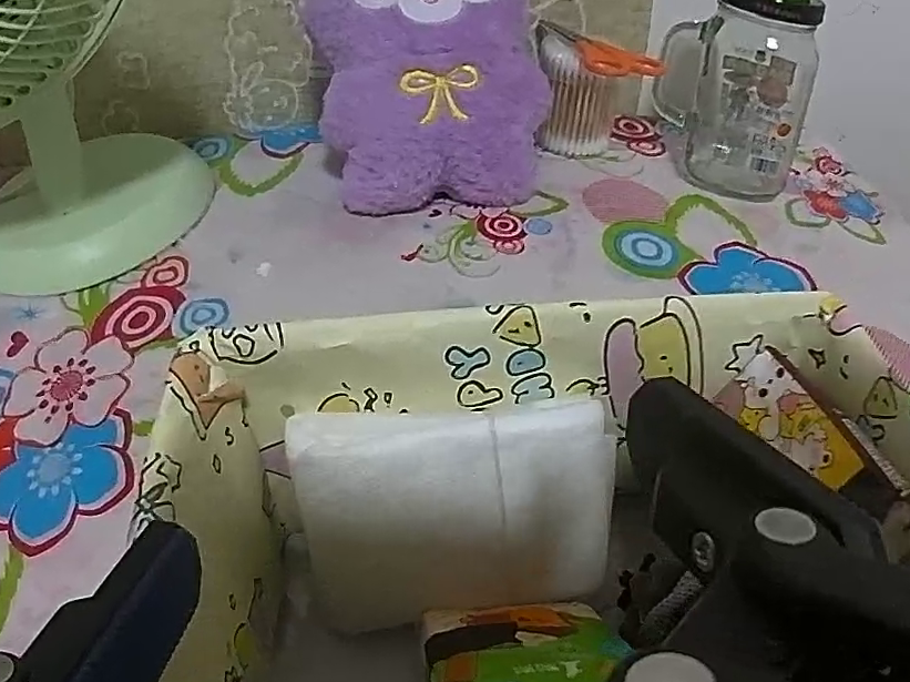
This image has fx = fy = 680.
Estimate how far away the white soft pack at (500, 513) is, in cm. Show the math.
True size ~ 8.8 cm
Opposite edges: (298, 525), (612, 507)
Size in pixels = sqrt((612 - 298)**2 + (525 - 507)**2) = 315 px
Distance = focal length * true size / size in pixels = 680 * 8.8 / 315 = 19.0 cm
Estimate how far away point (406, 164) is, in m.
0.378
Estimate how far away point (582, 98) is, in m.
0.434
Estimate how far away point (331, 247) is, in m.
0.375
